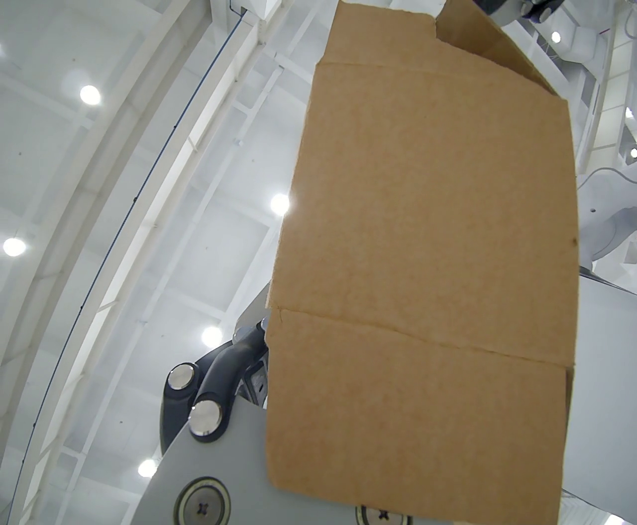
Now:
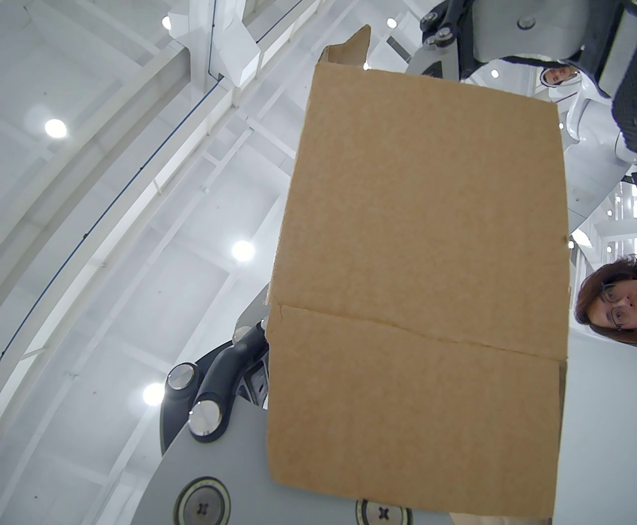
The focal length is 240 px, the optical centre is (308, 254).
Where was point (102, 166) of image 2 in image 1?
[139, 128]
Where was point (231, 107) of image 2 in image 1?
[257, 44]
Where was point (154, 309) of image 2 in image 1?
[204, 263]
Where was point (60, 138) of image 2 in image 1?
[96, 105]
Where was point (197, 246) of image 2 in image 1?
[236, 203]
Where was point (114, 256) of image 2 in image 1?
[164, 216]
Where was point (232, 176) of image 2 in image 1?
[263, 126]
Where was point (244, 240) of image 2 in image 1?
[280, 193]
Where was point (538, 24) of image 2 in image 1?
out of view
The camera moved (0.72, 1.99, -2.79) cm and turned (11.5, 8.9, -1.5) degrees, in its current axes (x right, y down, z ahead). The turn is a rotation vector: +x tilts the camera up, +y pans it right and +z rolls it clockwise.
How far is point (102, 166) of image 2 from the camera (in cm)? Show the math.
In image 1: (139, 128)
Lens distortion: too large to triangulate
Depth by eye ≈ 265.7 cm
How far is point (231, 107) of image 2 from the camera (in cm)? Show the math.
In image 1: (257, 44)
Lens distortion: too large to triangulate
Depth by eye ≈ 305.4 cm
